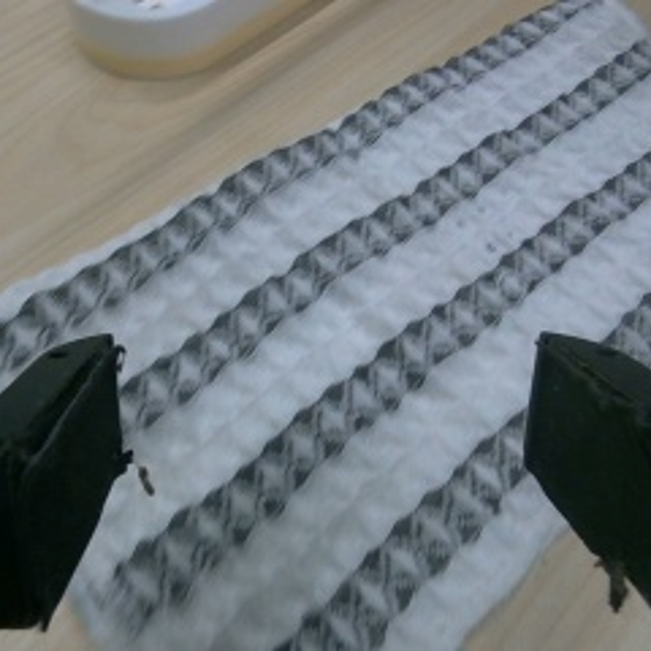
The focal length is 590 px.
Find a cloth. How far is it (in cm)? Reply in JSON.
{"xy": [560, 191], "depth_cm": 19.6}
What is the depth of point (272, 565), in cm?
13.7
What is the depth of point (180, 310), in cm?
17.0
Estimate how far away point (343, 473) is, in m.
0.148
